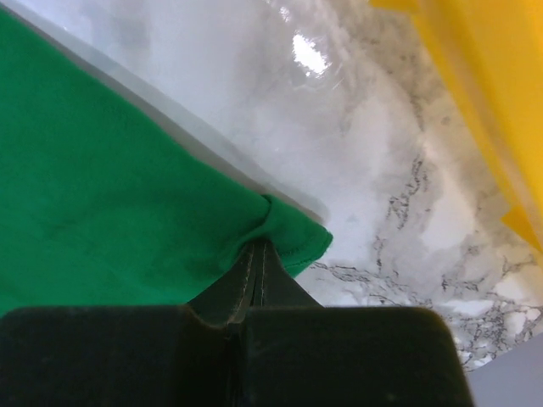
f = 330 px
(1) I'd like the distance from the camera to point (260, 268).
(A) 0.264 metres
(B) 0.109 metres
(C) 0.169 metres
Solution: (B)
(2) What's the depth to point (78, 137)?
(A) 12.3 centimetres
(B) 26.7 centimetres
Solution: (A)
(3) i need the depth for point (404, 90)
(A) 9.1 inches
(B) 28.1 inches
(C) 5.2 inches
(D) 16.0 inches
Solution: (C)
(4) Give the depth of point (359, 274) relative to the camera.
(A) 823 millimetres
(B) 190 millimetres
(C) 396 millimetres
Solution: (B)
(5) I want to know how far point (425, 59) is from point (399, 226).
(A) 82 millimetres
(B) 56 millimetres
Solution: (A)
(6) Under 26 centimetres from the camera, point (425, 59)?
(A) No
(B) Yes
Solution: (B)
